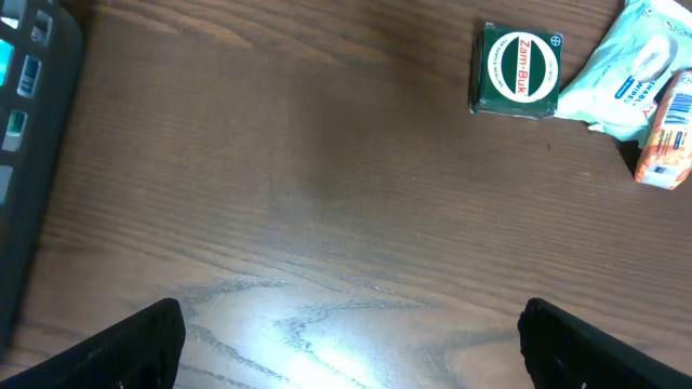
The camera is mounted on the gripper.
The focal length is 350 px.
**Question:** sideways offset the box at [515, 69] vs gripper
Tell me briefly.
**Answer:** Around 12.5 cm right.

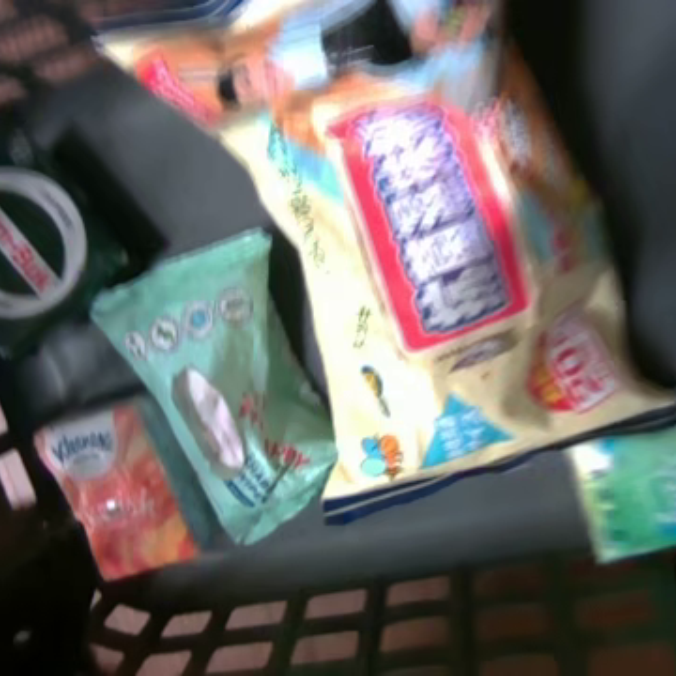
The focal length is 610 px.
**Question:** sideways offset the teal wipes pack at [188, 322] vs gripper
Tell me briefly.
**Answer:** Around 7.1 cm left.

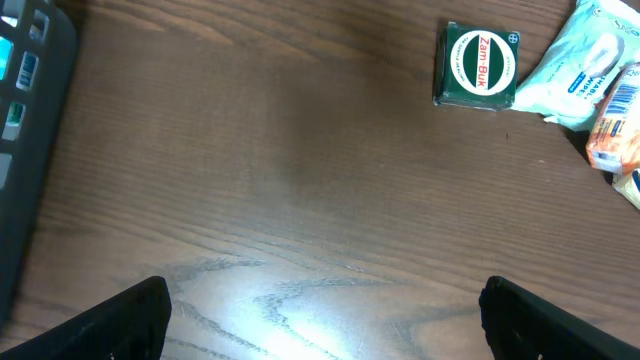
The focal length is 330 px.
**Question:** sideways offset the box at [476, 60] vs gripper
Tell me briefly.
**Answer:** Around 12.6 cm right.

